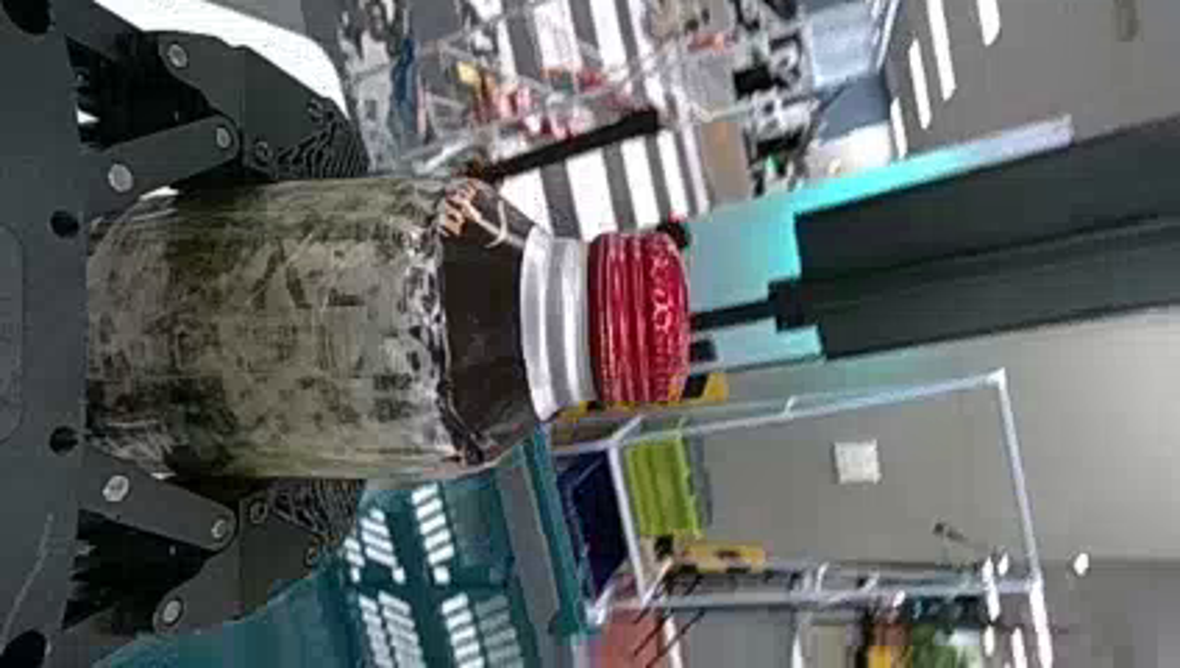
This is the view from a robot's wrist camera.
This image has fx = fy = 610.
The red cap: how wide?
Options: 4.0 centimeters | 2.2 centimeters
2.2 centimeters

The red cap — how long is it?
Options: 3.7 centimeters | 6.3 centimeters | 2.1 centimeters
3.7 centimeters

